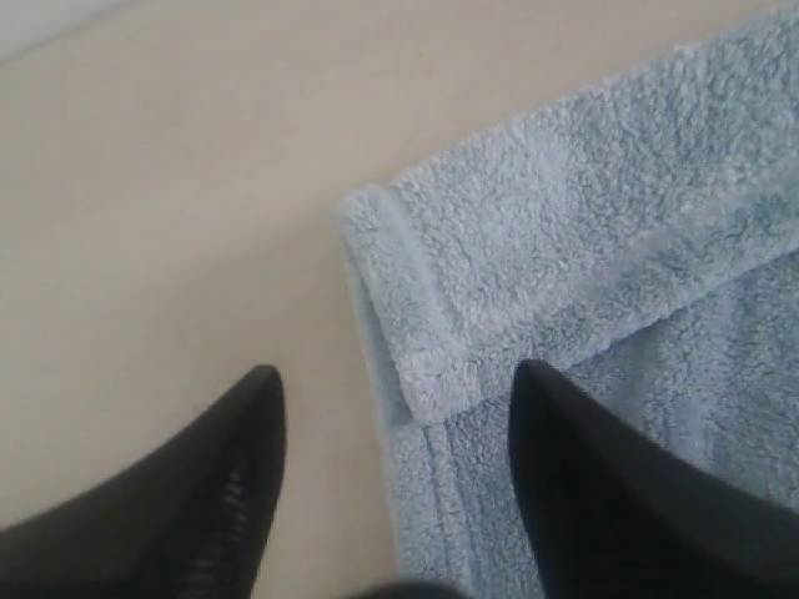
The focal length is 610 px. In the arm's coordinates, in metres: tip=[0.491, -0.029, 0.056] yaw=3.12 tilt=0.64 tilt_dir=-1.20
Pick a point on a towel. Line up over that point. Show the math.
Towel: pixel (608, 236)
Going straight down, the gripper lands at: (469, 427)
Gap right in the picture: about 0.045 m
Gap up in the picture: about 0.058 m
Picture right, in the arm's axes = (cos(yaw), sin(yaw)) = (cos(3.12), sin(3.12)) = (-1.000, 0.022)
Picture up, in the arm's axes = (-sin(yaw), cos(yaw)) = (-0.022, -1.000)
Move = gap right * picture right + gap up * picture up = 0.045 * (-1.000, 0.022) + 0.058 * (-0.022, -1.000) = (-0.046, -0.057) m
New position = tip + move = (0.491, -0.029) + (-0.046, -0.057) = (0.445, -0.086) m
Distance to move = sqrt((-0.046)^2 + (-0.057)^2) = 0.073 m
Lined up already (within 0.02 m)? 0.073 >= 0.02, so no
